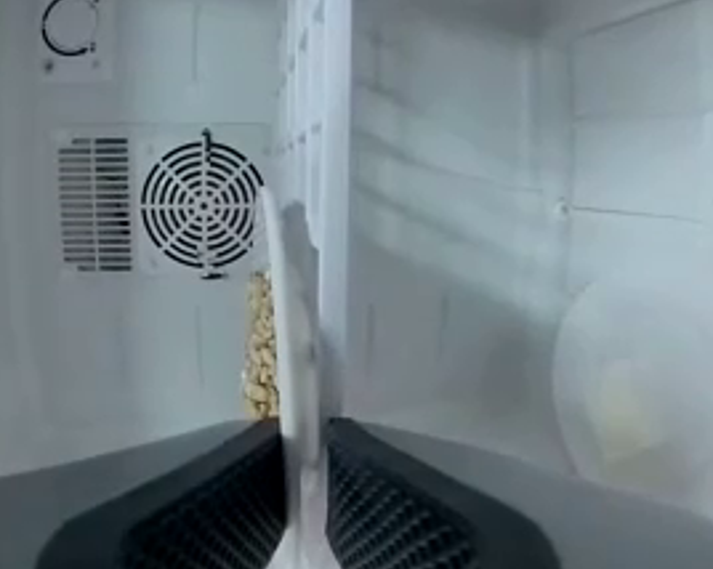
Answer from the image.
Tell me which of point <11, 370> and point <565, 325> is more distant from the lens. Point <565, 325>.
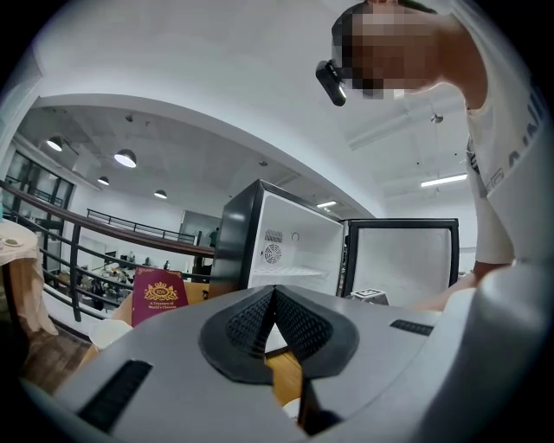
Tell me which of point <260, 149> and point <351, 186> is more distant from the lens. Point <351, 186>.
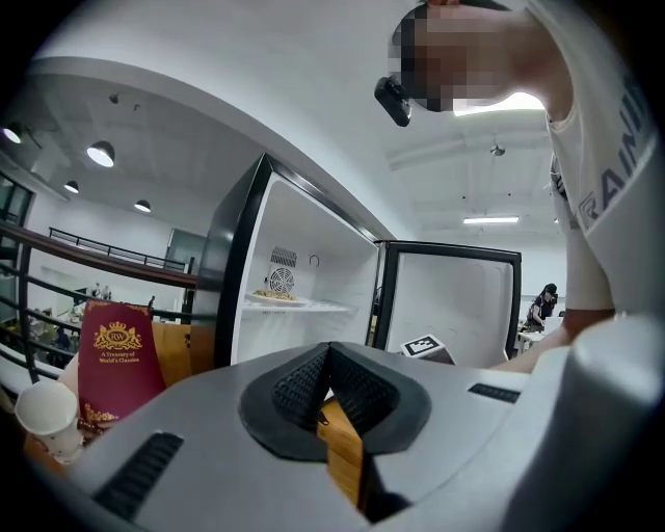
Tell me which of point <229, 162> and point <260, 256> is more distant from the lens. Point <229, 162>.
